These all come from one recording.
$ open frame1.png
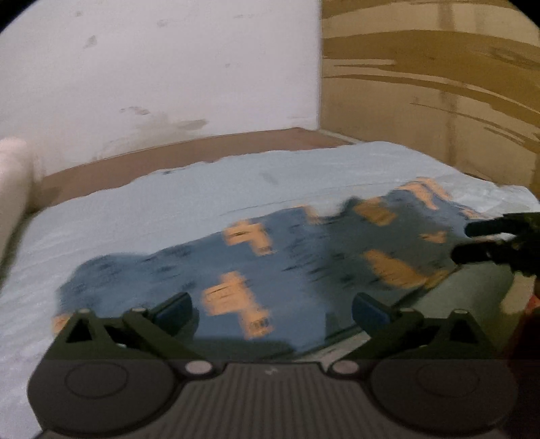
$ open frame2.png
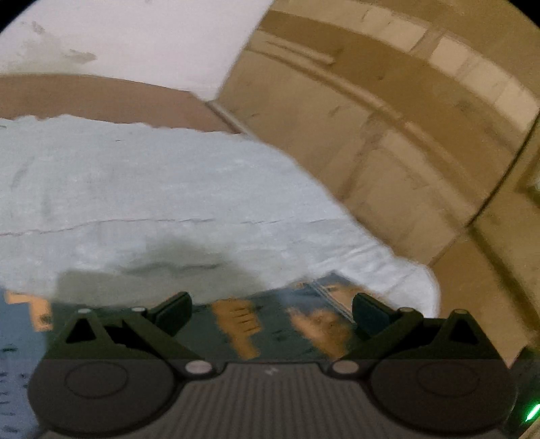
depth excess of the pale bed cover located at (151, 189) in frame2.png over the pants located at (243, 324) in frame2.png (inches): 3.8
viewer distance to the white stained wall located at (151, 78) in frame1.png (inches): 40.0
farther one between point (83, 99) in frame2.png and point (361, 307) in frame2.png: point (83, 99) in frame2.png
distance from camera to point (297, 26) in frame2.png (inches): 33.5
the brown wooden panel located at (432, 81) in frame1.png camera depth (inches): 28.2
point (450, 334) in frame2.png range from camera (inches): 2.6
